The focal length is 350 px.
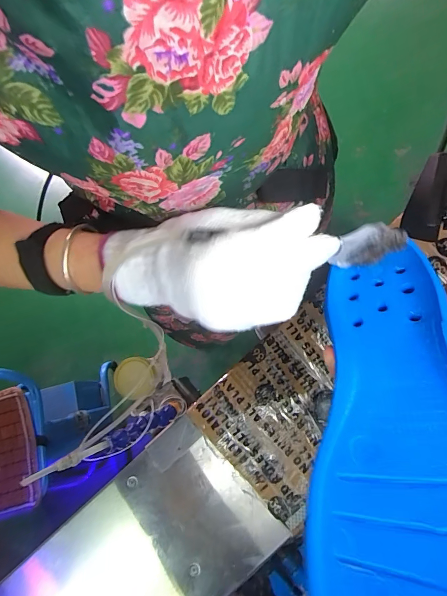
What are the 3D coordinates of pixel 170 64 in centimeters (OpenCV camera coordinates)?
(-2.1, -9.3, 13.8)

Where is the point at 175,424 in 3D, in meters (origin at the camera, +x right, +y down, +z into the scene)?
(-0.078, 0.206, 0.560)

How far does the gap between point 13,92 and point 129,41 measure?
70 mm

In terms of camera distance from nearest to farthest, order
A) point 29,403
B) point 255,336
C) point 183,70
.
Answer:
point 183,70, point 29,403, point 255,336

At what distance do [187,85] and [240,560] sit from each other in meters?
0.604

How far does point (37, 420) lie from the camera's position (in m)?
0.879

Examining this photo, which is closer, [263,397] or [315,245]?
[315,245]

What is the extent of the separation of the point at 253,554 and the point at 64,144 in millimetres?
585

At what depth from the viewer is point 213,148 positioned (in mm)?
194

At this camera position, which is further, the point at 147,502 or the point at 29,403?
the point at 29,403

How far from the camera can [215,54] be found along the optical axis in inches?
5.63

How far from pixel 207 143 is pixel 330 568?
0.777ft

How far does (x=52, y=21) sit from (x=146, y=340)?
4.674 feet

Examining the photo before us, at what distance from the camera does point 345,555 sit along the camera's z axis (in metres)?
0.186

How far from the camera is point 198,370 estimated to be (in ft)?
4.125

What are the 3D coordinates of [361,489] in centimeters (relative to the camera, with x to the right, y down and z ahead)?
(8.1, 11.2, 20.2)

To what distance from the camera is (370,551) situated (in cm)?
18.5

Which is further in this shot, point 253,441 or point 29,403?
point 29,403

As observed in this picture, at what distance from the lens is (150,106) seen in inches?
6.01

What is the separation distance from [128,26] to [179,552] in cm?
62.4

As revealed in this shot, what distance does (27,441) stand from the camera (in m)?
0.856

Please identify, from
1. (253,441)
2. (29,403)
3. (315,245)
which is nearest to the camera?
(315,245)

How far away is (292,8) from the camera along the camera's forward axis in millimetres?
151
